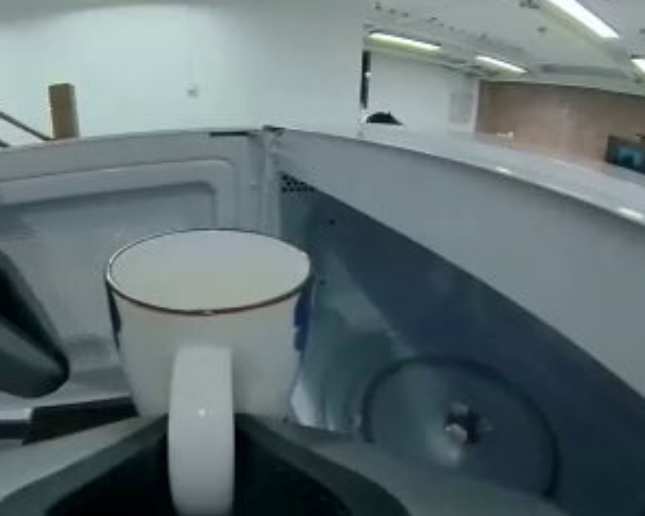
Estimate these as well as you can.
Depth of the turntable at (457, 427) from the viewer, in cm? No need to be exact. Looking through the camera, the turntable at (457, 427) is about 25 cm away.
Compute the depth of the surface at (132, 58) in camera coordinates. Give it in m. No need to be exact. From the lens, the surface at (132, 58) is about 2.50 m away.
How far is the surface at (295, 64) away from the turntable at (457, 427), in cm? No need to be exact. The surface at (295, 64) and the turntable at (457, 427) sit about 366 cm from each other.
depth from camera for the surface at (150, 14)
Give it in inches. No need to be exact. The surface at (150, 14) is at a depth of 96 in.
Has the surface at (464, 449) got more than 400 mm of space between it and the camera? no
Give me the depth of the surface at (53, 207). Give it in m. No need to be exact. The distance between the lens and the surface at (53, 207) is 0.17 m.
